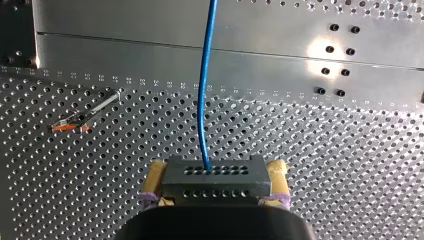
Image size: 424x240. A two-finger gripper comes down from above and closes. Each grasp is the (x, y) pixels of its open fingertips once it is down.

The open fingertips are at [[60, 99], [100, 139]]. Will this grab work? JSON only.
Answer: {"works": true}

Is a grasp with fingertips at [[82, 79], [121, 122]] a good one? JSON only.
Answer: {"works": false, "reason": "misses"}

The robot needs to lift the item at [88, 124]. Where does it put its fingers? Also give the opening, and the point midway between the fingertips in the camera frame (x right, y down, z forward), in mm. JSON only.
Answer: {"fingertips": [[77, 105], [80, 130]], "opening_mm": 29, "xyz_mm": [-146, -11, 330]}

